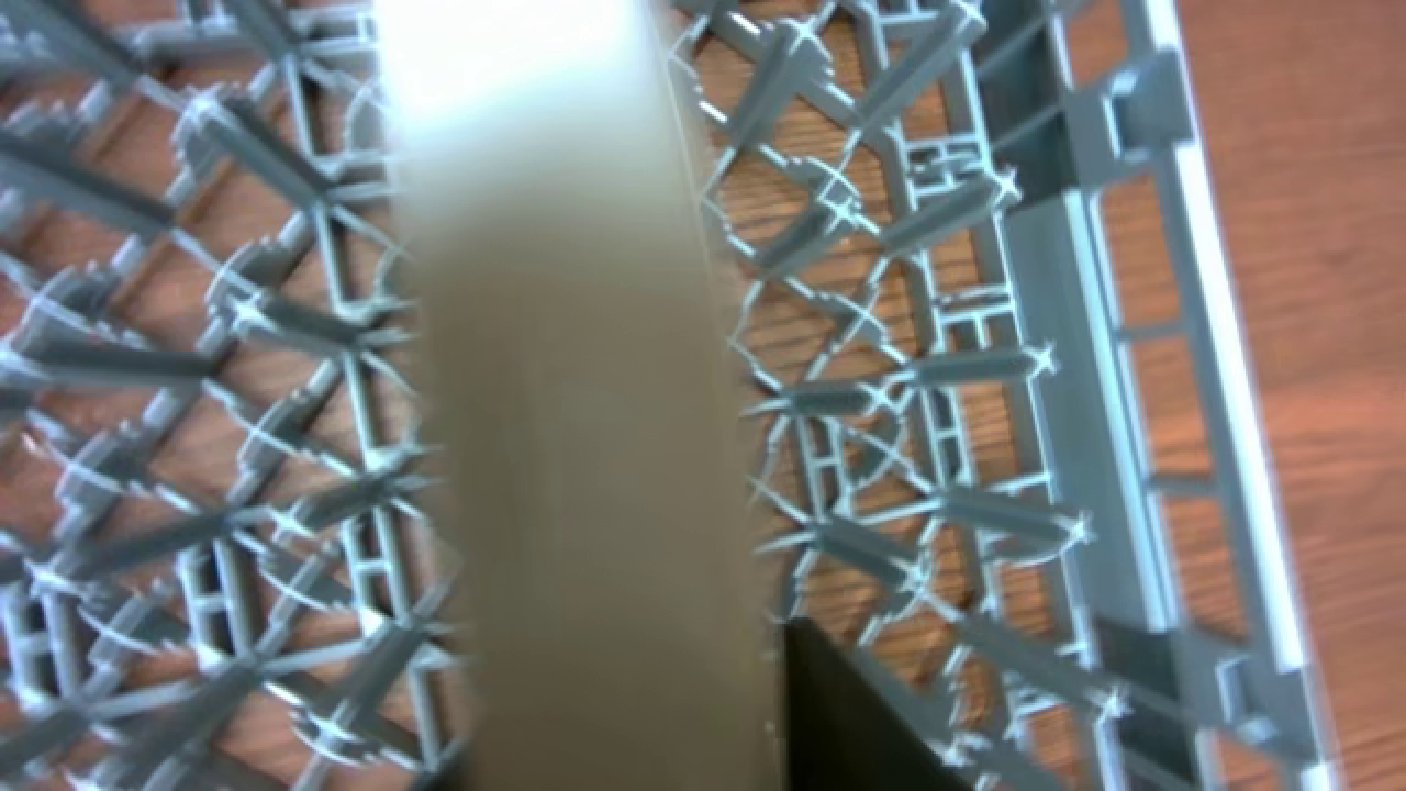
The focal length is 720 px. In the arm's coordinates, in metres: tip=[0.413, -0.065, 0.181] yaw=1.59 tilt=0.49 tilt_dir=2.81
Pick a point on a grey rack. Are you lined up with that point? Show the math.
Grey rack: at (1165, 684)
Spot straight below the gripper: (614, 499)
Gap right in the image ~ 0.196 m
Gap up in the image ~ -0.065 m
Image right, in the arm's axes = (cos(yaw), sin(yaw)) = (cos(1.59), sin(1.59)) = (-0.019, 1.000)
Image up, in the arm's axes = (-sin(yaw), cos(yaw)) = (-1.000, -0.019)
Move = gap right * image right + gap up * image up = 0.196 * (-0.019, 1.000) + (-0.065) * (-1.000, -0.019) = (0.061, 0.197) m
New position = tip + move = (0.413, -0.065) + (0.061, 0.197) = (0.474, 0.132) m
Length of the move = sqrt(0.061**2 + 0.197**2) = 0.206 m
Lined up (within 0.02 m)? 0.206 >= 0.02, so no
